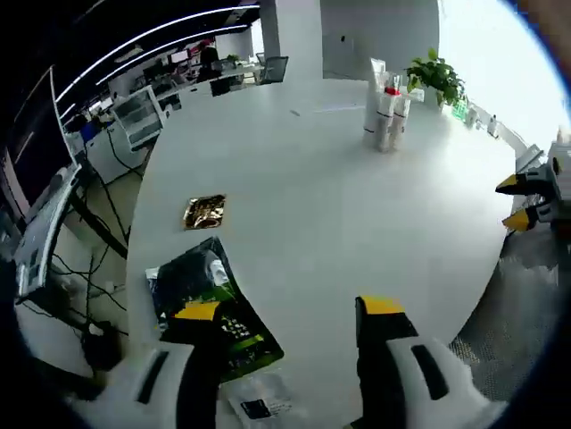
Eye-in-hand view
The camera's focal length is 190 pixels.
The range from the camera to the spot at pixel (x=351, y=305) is 0.17 metres.
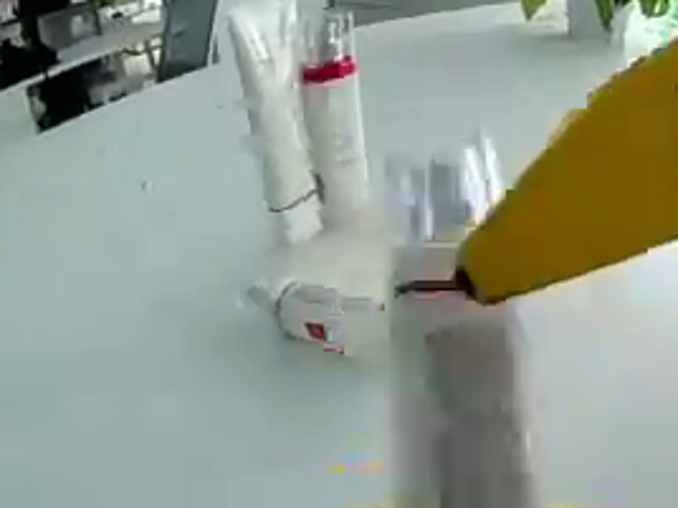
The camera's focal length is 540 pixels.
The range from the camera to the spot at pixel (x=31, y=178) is 0.65 metres.
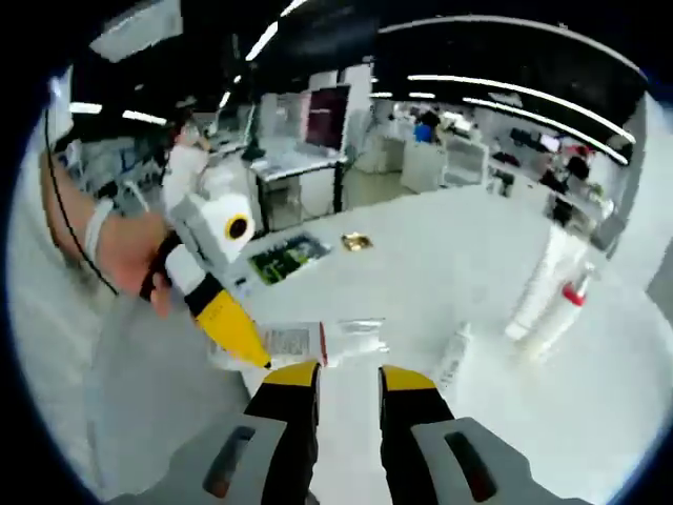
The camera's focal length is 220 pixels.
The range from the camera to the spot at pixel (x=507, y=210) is 0.72 metres.
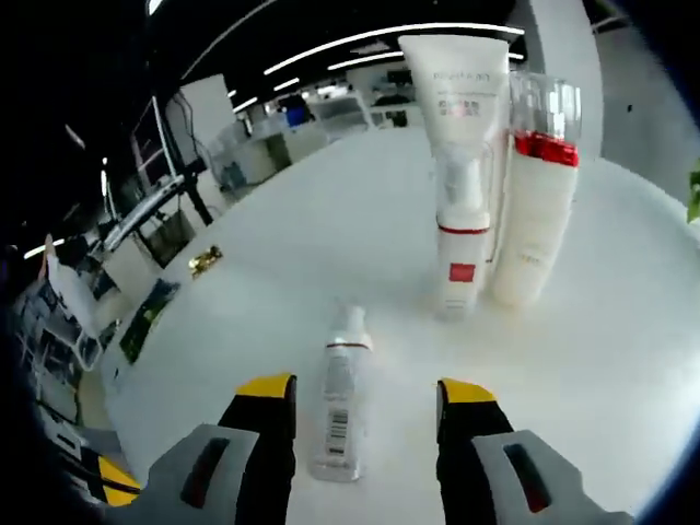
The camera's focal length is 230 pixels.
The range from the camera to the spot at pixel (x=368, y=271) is 0.22 metres.
